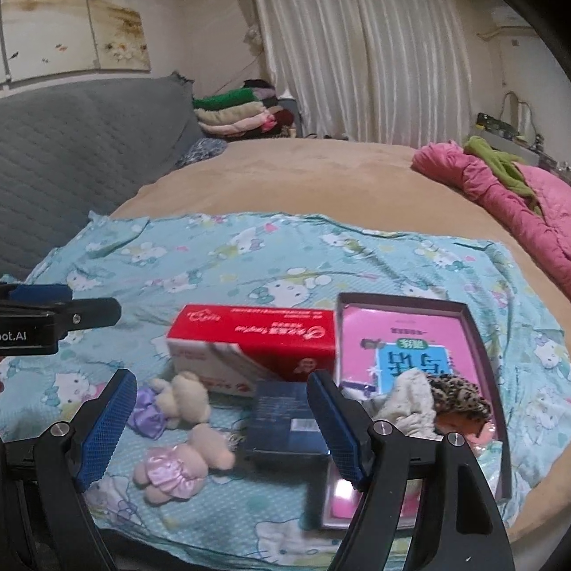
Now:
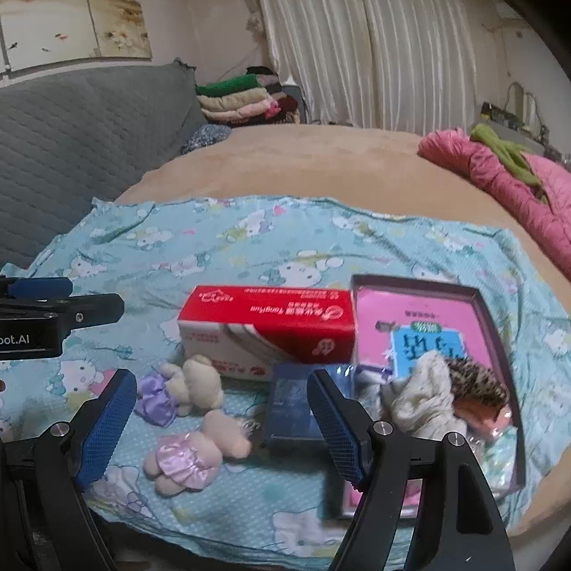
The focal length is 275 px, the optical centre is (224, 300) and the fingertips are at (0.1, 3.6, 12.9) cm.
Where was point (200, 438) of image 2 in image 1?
[187, 450]
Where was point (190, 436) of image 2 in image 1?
[178, 448]
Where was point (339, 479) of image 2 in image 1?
[321, 491]
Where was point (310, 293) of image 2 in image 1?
[294, 313]
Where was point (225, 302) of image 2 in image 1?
[212, 321]
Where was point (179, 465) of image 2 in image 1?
[166, 475]
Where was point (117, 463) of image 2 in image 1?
[108, 472]
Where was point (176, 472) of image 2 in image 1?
[164, 482]
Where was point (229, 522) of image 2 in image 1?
[214, 531]
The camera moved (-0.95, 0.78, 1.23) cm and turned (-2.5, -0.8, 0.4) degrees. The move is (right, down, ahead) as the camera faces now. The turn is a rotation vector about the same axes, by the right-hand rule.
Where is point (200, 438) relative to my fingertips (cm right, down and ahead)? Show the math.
Match in image 1: (187, 450)
Lens distortion: too large to triangulate
Depth by eye ≈ 23.2 cm
Right of the camera ≈ -2.3 cm
Down from the camera ≈ 12.9 cm
Offset = (right, down, depth) - fingertips = (-2.3, 12.9, 23.2) - (0.1, 3.6, 12.9) = (-2.4, 9.3, 10.3) cm
Would closing now pinch that exact spot? no
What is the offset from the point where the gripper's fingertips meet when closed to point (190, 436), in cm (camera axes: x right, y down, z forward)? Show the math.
Match in image 1: (178, 448)
Lens distortion: too large to triangulate
Depth by eye ≈ 23.8 cm
Right of the camera ≈ -3.2 cm
Down from the camera ≈ 13.0 cm
Offset = (right, down, depth) - fingertips = (-3.2, 13.0, 23.8) - (0.1, 3.6, 12.9) = (-3.3, 9.4, 10.9) cm
Would closing now pinch that exact spot? no
